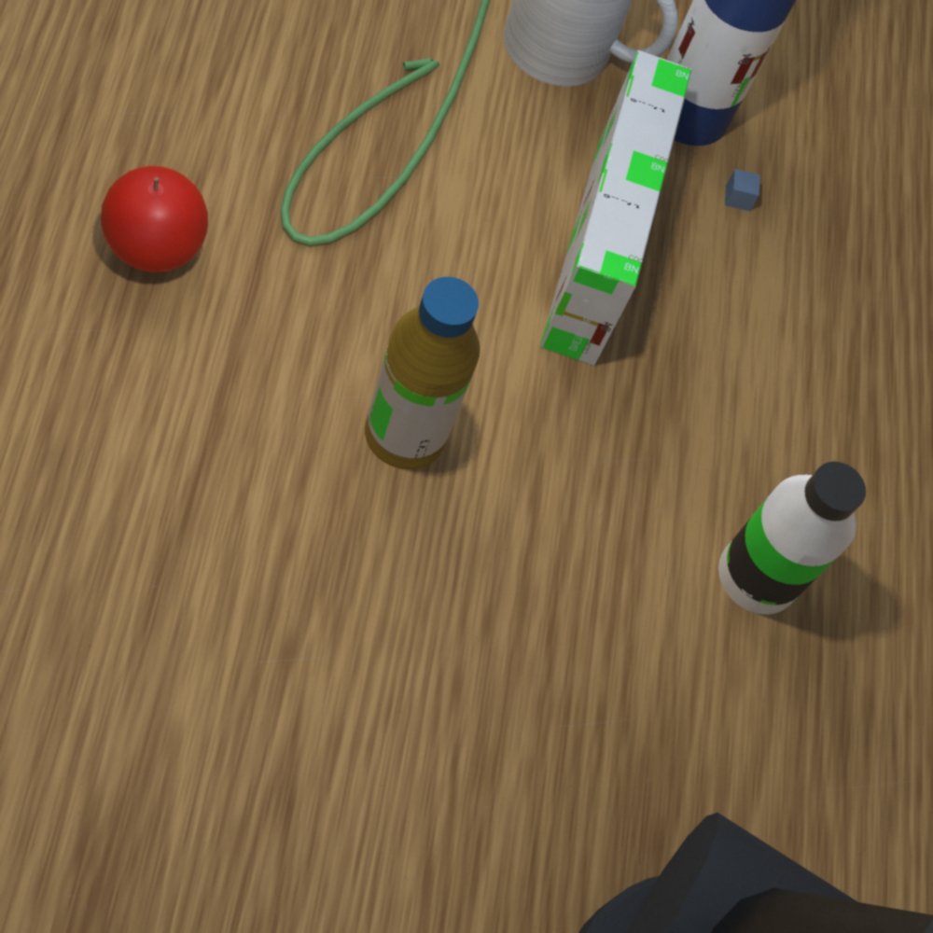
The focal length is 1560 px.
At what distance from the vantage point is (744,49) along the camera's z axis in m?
1.01

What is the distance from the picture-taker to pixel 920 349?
1053mm

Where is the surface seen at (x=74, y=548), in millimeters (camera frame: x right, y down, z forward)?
(-219, 46, 869)

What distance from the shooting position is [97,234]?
0.97 meters

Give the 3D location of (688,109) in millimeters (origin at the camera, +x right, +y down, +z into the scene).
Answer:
(152, -245, 1068)

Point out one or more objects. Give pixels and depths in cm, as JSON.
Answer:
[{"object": "bottle", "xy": [424, 376], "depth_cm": 84.2}]

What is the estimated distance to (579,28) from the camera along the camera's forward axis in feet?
3.44

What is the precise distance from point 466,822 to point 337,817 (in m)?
0.07

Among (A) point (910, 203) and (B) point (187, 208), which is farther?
(A) point (910, 203)

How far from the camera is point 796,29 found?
1.17 m

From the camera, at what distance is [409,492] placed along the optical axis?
0.93 metres

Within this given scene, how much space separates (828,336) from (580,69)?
253mm

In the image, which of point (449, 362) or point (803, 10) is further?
point (803, 10)

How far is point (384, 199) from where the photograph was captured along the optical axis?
1.01 metres

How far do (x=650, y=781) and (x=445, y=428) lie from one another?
0.759ft

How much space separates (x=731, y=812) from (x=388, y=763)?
0.20 metres

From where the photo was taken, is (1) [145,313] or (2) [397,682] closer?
(2) [397,682]

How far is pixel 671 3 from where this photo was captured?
1.03 m
